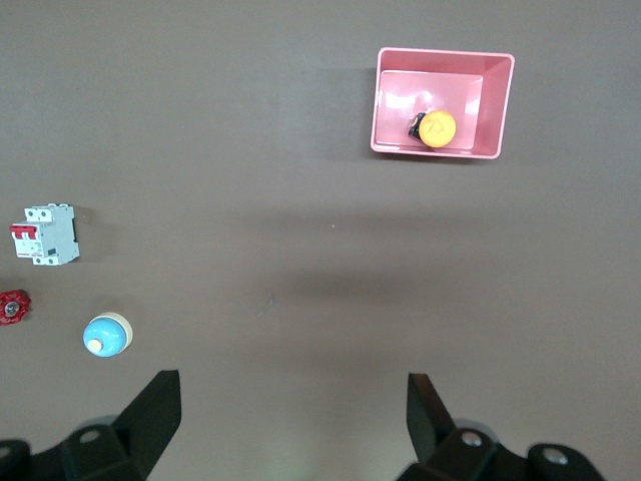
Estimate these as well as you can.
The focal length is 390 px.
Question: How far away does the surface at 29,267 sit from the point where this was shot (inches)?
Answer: 22.4 inches.

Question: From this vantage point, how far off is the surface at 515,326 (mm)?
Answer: 554 millimetres.

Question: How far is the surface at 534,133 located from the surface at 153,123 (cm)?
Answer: 49.4 centimetres.

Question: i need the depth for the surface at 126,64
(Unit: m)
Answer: 0.494 metres.

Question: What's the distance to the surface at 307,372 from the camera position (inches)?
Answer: 23.2 inches.

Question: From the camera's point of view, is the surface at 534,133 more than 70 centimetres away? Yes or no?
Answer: No.

